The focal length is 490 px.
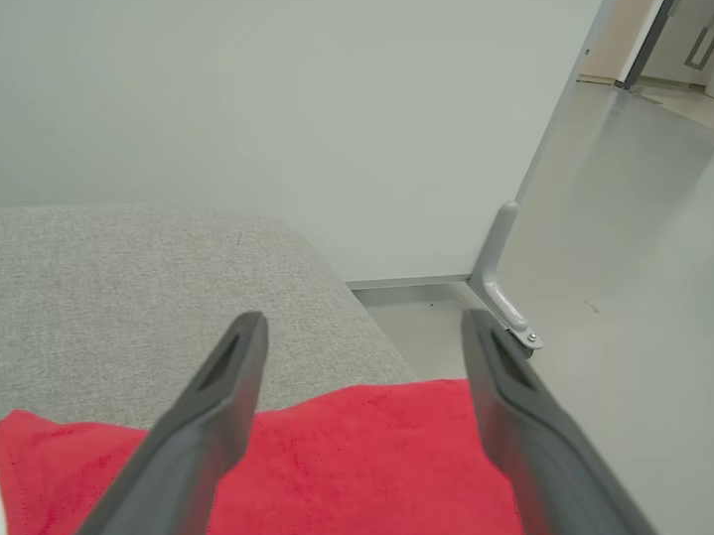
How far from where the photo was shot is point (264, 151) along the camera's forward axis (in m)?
0.689

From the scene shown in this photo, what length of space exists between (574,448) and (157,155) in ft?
2.140

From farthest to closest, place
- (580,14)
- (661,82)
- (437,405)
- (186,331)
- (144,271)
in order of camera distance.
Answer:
(661,82) > (580,14) > (144,271) > (186,331) > (437,405)

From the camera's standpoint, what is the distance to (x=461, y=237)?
0.921 metres

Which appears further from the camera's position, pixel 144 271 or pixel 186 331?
pixel 144 271

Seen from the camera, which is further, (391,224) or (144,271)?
(391,224)

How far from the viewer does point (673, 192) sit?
2091 mm

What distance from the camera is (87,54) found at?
0.535 meters

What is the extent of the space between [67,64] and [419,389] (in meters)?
0.536

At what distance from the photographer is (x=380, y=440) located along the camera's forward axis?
20.4 cm

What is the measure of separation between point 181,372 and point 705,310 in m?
1.444

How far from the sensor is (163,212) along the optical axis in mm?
399

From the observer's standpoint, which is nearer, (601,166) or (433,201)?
(433,201)

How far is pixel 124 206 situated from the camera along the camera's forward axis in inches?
15.58

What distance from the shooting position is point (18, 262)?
0.960ft

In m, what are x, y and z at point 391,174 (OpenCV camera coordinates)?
(0.056, -0.148, 0.787)

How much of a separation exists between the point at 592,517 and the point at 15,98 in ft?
2.146

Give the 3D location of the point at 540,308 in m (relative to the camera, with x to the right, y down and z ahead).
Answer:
(0.411, 0.092, 1.104)

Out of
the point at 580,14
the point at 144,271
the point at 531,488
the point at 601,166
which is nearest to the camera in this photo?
the point at 531,488

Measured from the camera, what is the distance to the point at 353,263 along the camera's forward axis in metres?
0.869

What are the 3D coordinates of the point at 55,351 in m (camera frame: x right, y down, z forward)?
(-0.153, 0.043, 0.242)

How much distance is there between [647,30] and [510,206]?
3.493 meters

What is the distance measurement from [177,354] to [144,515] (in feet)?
0.694
